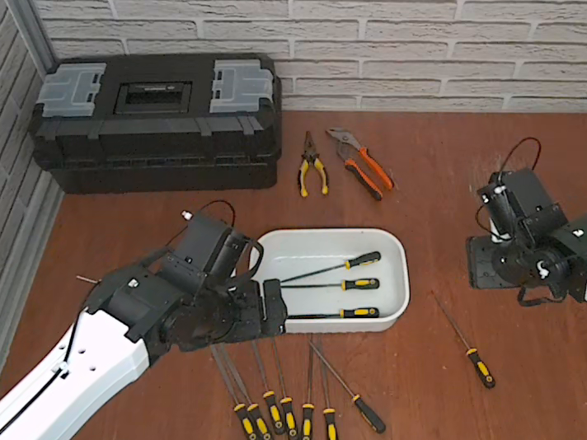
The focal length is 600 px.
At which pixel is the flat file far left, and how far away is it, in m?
(243, 413), 0.850 m
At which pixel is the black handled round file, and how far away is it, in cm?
(375, 421), 84.0 cm
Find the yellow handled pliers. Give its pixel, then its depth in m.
(309, 156), 1.144 m
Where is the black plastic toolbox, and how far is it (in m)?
(211, 119), 0.979 m
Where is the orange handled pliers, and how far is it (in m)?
(350, 152), 1.160 m
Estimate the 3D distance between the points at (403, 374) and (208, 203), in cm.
44.8
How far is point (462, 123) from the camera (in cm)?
123.1
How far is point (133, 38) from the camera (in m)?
1.134
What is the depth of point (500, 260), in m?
0.719
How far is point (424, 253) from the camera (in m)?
1.027
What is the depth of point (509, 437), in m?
0.840
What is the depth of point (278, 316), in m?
0.701
